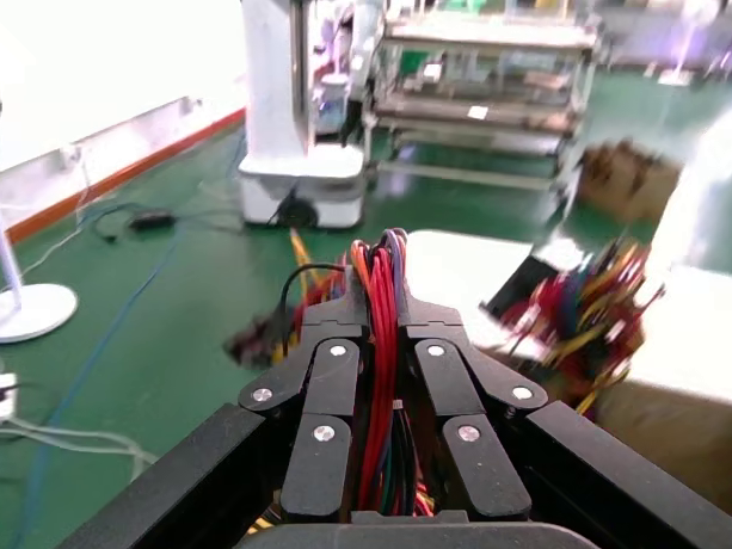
point (x=723, y=26) distance to camera: 573 cm
which nearer point (x=158, y=316) or point (x=674, y=411): Point (x=674, y=411)
distance from camera to point (x=100, y=118): 300 cm
point (x=674, y=411) to point (x=158, y=316) dist: 208 cm
